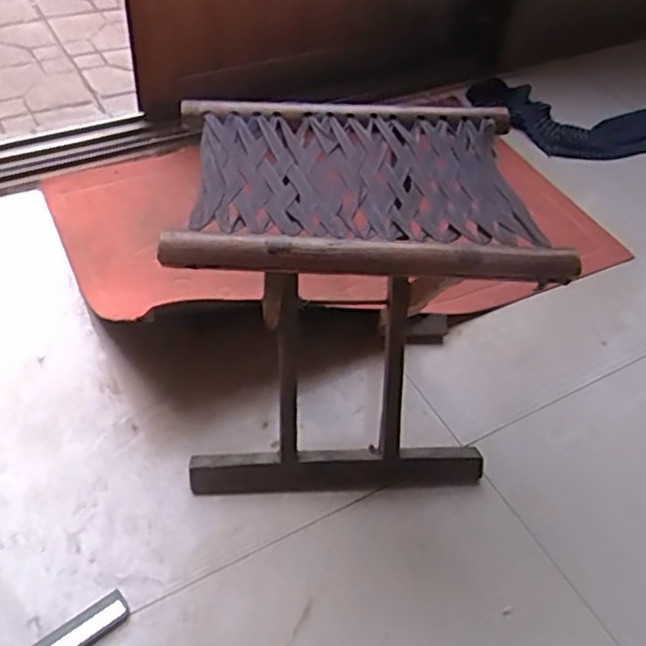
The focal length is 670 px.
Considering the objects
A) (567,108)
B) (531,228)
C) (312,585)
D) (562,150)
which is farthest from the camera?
(567,108)

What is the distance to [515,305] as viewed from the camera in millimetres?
923

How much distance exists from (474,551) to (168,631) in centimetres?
31.3

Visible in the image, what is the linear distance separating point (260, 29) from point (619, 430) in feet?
2.767

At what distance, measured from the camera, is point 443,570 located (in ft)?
2.242

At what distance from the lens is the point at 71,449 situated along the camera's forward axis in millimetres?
729

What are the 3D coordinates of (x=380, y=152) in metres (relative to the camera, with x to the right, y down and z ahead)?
(0.052, -0.156, 0.612)

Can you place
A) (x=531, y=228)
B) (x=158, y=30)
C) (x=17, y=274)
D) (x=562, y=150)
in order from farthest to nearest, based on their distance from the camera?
(x=562, y=150) → (x=158, y=30) → (x=17, y=274) → (x=531, y=228)

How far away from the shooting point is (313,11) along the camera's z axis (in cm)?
117.5

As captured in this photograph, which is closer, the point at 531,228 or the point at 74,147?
the point at 531,228

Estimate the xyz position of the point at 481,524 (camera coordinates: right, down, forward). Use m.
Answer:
(0.170, 0.216, 0.718)

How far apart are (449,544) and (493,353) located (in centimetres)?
27.4

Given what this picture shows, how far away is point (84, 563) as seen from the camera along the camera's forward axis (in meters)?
0.650

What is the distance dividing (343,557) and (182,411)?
0.248m

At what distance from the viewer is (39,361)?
0.804 meters

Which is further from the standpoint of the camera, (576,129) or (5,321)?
(576,129)

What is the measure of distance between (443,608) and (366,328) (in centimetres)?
33.7

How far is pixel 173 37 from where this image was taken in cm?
105.3

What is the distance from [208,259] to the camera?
19.21 inches

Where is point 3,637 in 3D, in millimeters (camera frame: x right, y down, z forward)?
(-288, 283, 603)

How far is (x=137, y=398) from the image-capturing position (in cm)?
78.8

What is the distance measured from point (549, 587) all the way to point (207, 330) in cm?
49.0

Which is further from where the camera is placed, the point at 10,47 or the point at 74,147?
the point at 10,47
